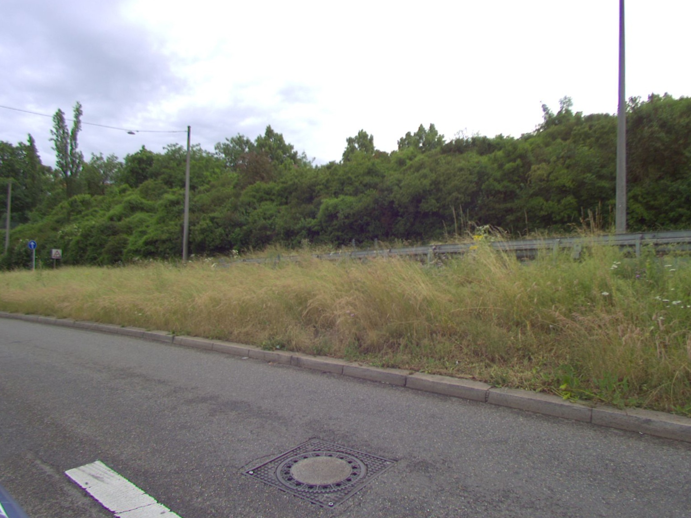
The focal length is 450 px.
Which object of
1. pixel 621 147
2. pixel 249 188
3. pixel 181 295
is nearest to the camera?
pixel 181 295

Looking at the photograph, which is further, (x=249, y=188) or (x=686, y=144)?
(x=249, y=188)

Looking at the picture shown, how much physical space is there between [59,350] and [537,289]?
8.18m

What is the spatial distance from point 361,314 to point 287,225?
25880mm

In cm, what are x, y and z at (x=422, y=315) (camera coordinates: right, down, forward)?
(104, 73, 606)

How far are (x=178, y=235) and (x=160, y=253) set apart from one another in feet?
7.73

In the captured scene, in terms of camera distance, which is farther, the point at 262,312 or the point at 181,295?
the point at 181,295

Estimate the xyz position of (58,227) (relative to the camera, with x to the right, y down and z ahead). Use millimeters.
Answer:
(-35217, -3744, 55193)

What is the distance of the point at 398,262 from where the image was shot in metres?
8.68

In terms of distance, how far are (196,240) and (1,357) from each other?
27.5 metres

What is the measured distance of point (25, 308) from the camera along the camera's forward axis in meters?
14.1

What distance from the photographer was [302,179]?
3796cm

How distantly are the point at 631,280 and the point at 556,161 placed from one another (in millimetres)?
18219

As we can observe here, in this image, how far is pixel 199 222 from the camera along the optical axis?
3599 centimetres

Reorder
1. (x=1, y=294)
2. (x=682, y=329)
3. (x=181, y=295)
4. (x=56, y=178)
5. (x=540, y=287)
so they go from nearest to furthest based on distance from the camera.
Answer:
(x=682, y=329), (x=540, y=287), (x=181, y=295), (x=1, y=294), (x=56, y=178)

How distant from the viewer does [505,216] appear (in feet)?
77.0

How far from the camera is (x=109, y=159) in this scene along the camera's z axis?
7683 centimetres

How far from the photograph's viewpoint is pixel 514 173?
23.7 meters

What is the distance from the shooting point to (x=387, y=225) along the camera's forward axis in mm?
27708

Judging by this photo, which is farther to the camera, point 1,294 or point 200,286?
point 1,294

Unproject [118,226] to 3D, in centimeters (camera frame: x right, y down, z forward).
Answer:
(-2233, -305, 4440)

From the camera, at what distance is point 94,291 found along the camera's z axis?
43.1 ft

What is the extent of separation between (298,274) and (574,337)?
598 centimetres
